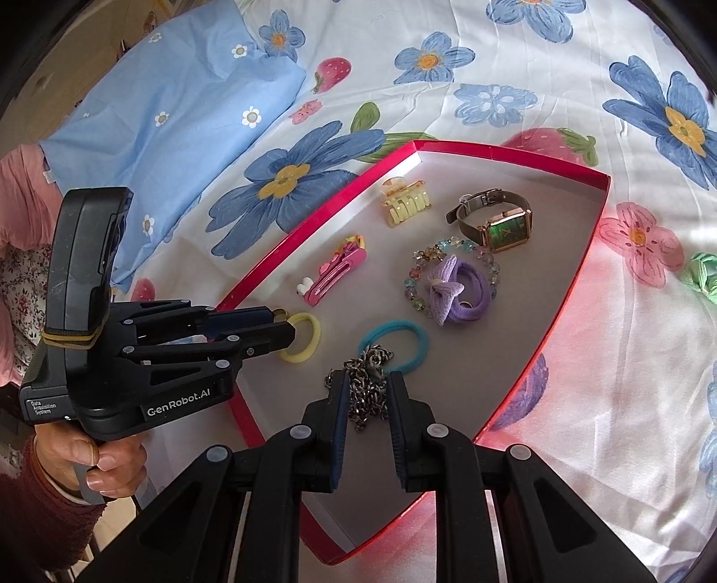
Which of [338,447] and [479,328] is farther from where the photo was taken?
[479,328]

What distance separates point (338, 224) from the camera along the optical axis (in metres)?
0.239

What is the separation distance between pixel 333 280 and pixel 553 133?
275mm

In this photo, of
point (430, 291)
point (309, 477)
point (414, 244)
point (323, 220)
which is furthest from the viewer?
point (323, 220)

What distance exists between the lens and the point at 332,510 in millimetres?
112

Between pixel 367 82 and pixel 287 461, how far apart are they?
0.559 m

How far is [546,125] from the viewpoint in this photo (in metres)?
0.203

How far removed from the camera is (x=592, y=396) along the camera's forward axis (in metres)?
0.093

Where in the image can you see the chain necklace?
(370,390)

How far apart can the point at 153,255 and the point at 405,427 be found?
1.792 feet

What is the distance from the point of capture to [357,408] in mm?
136

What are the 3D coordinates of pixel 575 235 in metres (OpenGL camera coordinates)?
(0.138, 0.045, -0.135)

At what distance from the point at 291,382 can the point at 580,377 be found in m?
0.169

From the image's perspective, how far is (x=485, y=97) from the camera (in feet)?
0.843

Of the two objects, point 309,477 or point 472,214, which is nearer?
point 309,477

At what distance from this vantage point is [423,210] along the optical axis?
0.696 feet

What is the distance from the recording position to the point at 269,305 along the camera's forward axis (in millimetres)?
221

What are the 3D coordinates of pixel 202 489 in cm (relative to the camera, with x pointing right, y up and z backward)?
(-4.0, -4.6, -4.8)
